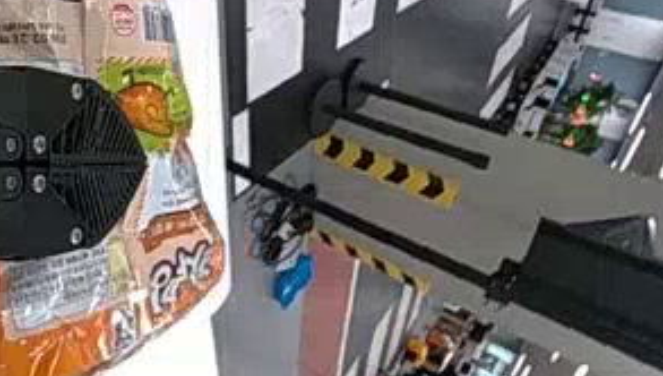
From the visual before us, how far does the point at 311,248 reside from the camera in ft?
11.009

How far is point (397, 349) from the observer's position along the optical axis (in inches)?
347.81

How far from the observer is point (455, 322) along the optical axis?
10.307 m

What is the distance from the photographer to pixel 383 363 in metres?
8.008

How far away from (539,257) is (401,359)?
353.59 inches

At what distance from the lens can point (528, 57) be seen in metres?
9.259

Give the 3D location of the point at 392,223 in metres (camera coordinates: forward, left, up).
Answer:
(2.656, -0.316, -0.183)

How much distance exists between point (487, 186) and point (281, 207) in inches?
41.14

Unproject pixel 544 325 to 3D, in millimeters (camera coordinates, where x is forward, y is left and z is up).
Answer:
(2549, -1042, -674)

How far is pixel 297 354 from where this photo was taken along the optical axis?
3931 millimetres

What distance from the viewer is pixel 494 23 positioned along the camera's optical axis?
5.645 meters

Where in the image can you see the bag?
[182, 272]

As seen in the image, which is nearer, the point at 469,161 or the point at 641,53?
the point at 469,161

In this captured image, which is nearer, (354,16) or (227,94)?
(227,94)

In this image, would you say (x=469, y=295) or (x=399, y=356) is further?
(x=399, y=356)

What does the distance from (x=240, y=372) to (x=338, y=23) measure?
215.2 centimetres

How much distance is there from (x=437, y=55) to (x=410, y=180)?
2004mm

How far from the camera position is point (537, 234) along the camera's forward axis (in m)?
1.580
